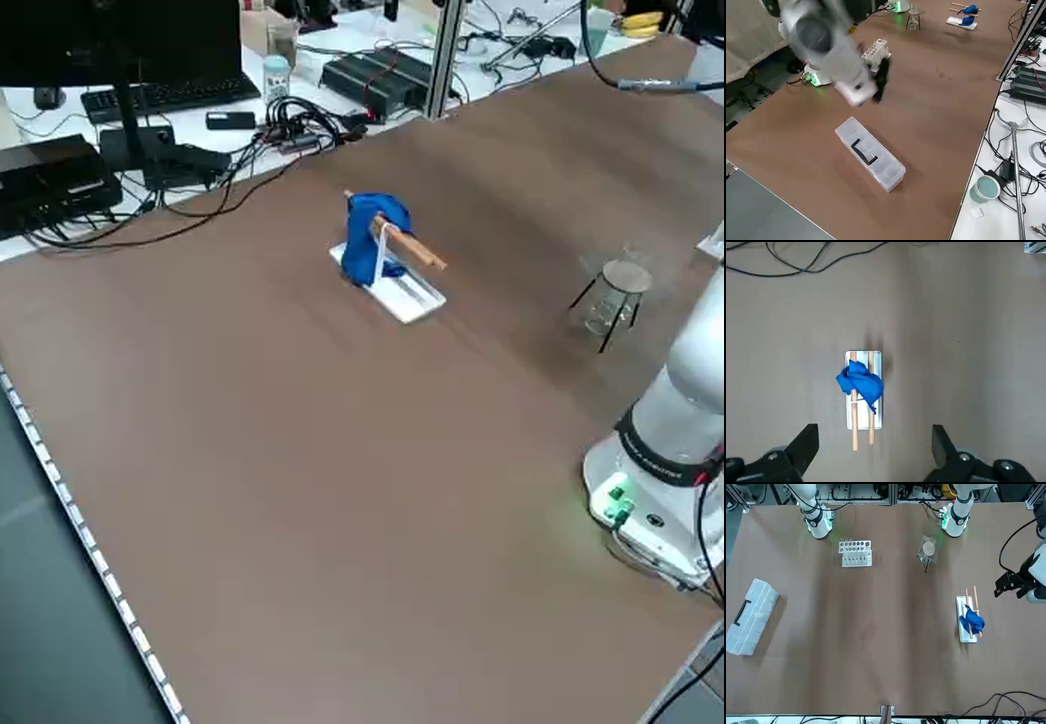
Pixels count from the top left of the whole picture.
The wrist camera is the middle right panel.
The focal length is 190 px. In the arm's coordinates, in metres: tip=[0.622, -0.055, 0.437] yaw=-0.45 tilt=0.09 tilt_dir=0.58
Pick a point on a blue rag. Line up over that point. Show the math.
Blue rag: pixel (860, 381)
Where the gripper would land: (879, 379)
Gap right in the picture ≈ -0.044 m
Gap up in the picture ≈ -0.001 m
Picture right, in the arm's axes = (cos(yaw), sin(yaw)) = (cos(-0.45), sin(-0.45)) = (0.900, -0.435)
Picture up, in the arm's axes = (-sin(yaw), cos(yaw)) = (0.435, 0.900)
Move = gap right · picture right + gap up · picture up = -0.044 · (0.900, -0.435) + (-0.001) · (0.435, 0.900) = (-0.040, 0.018) m
New position = tip + move = (0.622, -0.055) + (-0.040, 0.018) = (0.582, -0.037) m
Distance to move = √((-0.040)² + 0.018²) = 0.044 m
Lined up before moving (within 0.02 m)? 0.044 ≥ 0.02, so no
